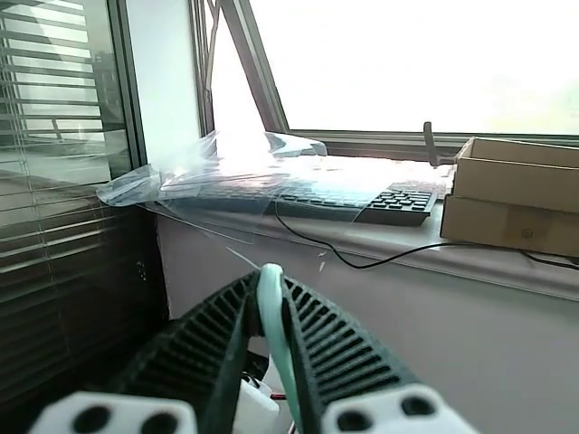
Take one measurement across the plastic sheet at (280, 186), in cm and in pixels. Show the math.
Actual span ≈ 54.8 cm
Opposite edges: (101, 186), (382, 186)
Span in the image = 382 - 101 = 281 px
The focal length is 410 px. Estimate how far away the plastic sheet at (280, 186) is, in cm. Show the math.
Distance = focal length * actual span / span in the image = 410 * 54.8 / 281 = 80.0 cm
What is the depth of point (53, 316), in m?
0.77
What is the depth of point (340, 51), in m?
1.05
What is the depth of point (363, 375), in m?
0.09
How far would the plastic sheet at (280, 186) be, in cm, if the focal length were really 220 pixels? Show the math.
Distance = focal length * actual span / span in the image = 220 * 54.8 / 281 = 42.9 cm
